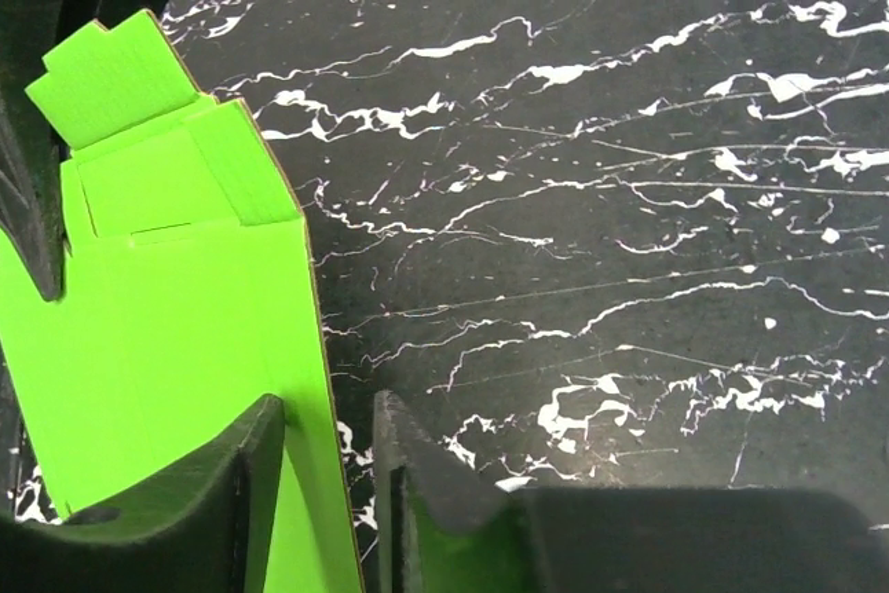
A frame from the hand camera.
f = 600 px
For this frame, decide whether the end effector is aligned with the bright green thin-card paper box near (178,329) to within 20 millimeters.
no
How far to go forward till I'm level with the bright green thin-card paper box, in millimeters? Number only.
31
